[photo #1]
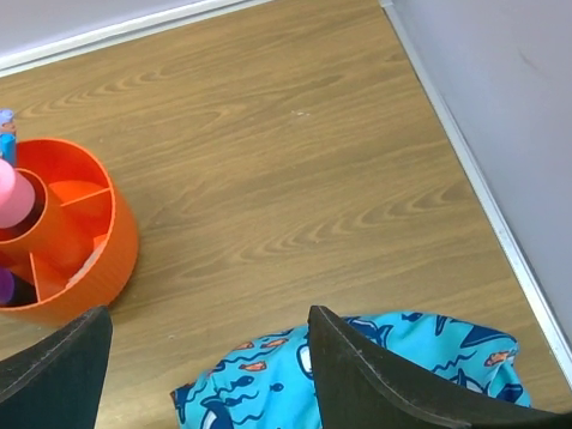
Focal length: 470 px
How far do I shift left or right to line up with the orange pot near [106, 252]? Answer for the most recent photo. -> 8.5 cm to the left
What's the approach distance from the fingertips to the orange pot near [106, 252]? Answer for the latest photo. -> 15.5 cm
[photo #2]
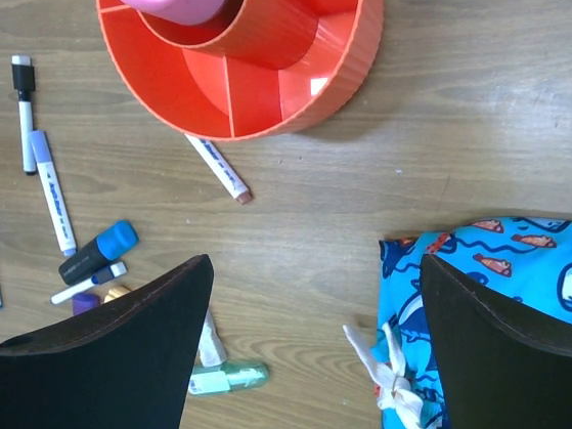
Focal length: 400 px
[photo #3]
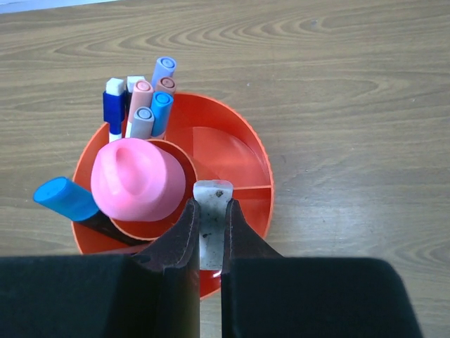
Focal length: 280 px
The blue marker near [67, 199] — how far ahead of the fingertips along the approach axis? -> 1.7 cm
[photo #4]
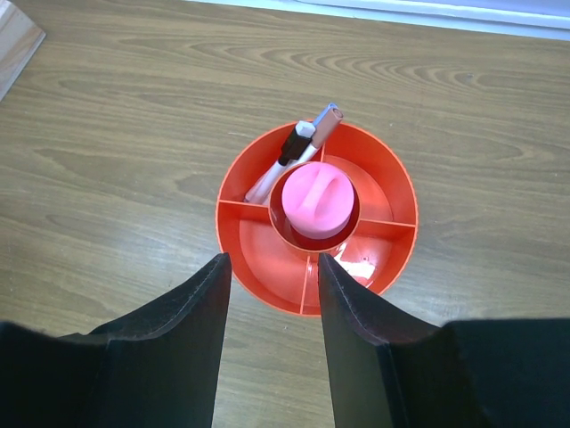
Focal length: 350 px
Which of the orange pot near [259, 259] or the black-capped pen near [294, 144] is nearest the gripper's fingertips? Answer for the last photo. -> the black-capped pen
